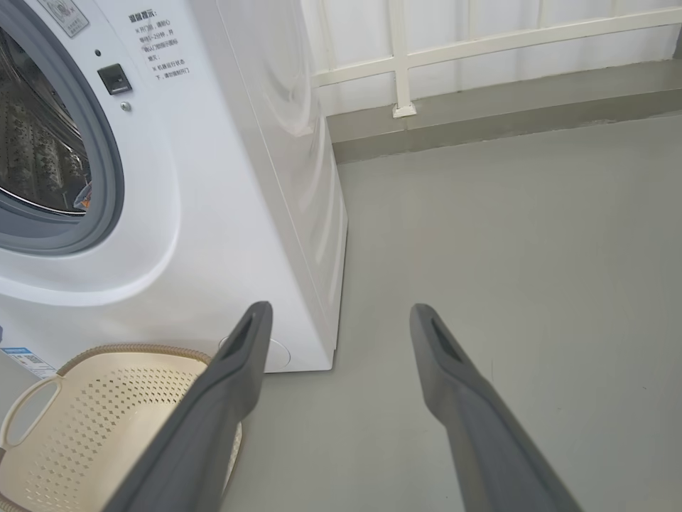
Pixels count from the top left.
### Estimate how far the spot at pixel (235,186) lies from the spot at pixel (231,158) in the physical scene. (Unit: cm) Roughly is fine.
3 centimetres.

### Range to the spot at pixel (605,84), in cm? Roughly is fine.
96 centimetres.

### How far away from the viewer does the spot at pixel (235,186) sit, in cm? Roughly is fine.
32 centimetres.

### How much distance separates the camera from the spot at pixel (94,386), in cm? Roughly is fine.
52 centimetres.

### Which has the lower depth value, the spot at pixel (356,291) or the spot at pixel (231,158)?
The spot at pixel (231,158).

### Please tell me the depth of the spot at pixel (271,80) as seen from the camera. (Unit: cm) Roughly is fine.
37 centimetres.

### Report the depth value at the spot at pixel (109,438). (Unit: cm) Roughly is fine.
53 centimetres.

